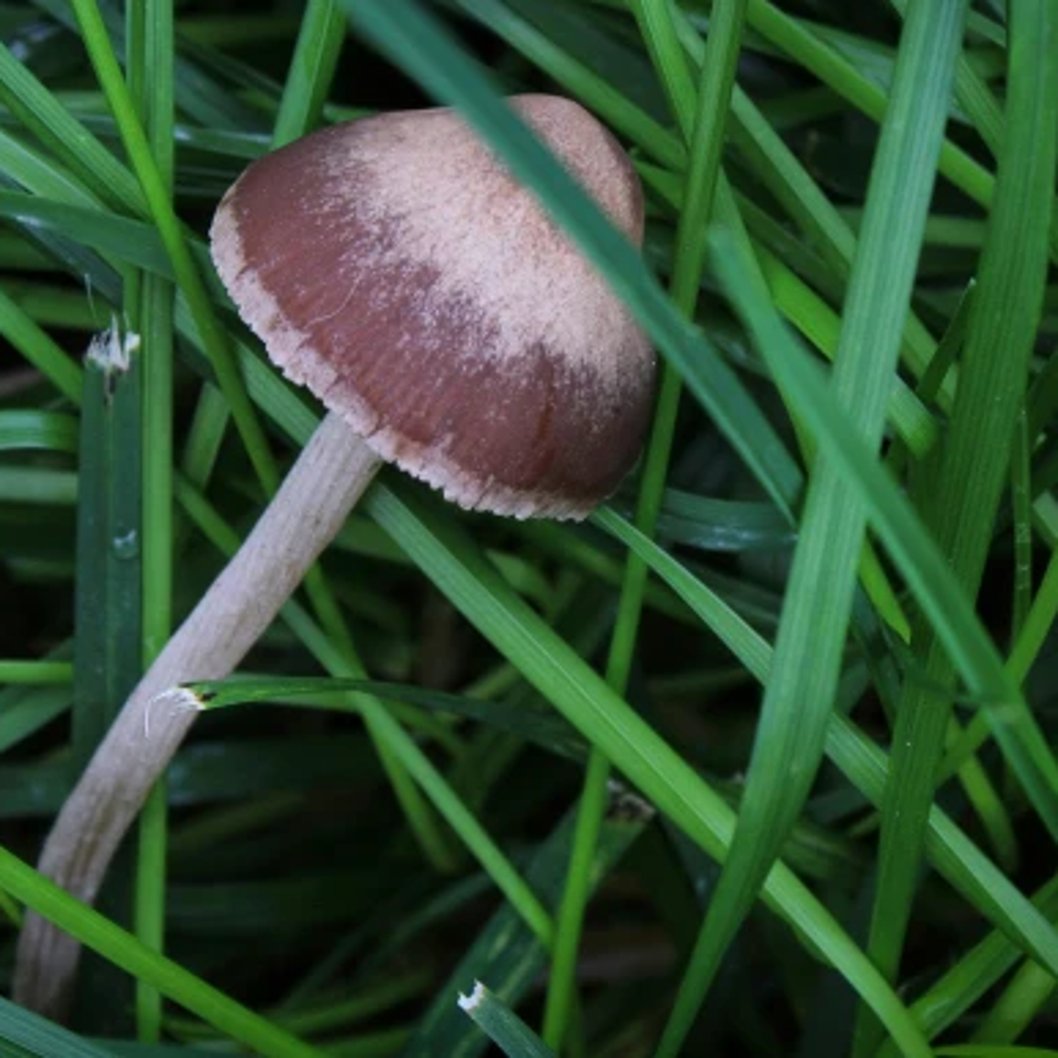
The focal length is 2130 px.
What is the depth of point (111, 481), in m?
0.162
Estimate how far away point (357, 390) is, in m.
0.138
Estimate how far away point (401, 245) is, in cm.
13.8
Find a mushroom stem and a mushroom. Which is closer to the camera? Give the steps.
Mushroom stem: at (176, 667), depth ≈ 15.9 cm
Mushroom: at (393, 382), depth ≈ 13.7 cm
Comparison: 13.7 < 15.9
Closer: mushroom
